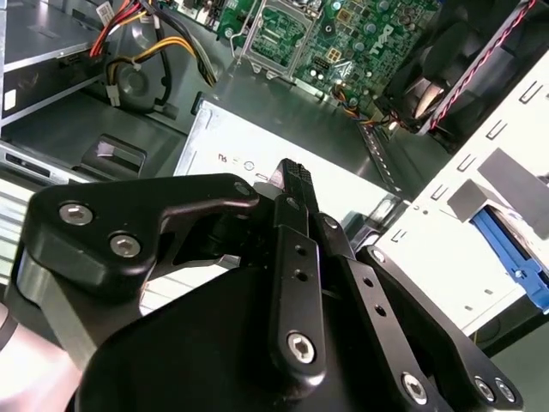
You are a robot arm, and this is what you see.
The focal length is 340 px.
Judging from the image, how far is the surface at (100, 51) from the pale slotted fixture near (429, 249)? 432 mm
Range to the surface at (418, 181)? 237 mm
In this image, which is closer: the pale slotted fixture near (429, 249) or the surface at (288, 334)? the surface at (288, 334)
depth from camera for the surface at (465, 339) 93 mm
I wonder if the surface at (31, 38) is further away from the camera than the surface at (171, 351). yes
Is the surface at (100, 51) at less than 180 mm from the camera? no
Where along the depth axis is the surface at (280, 263), counting from the camera? 85 mm
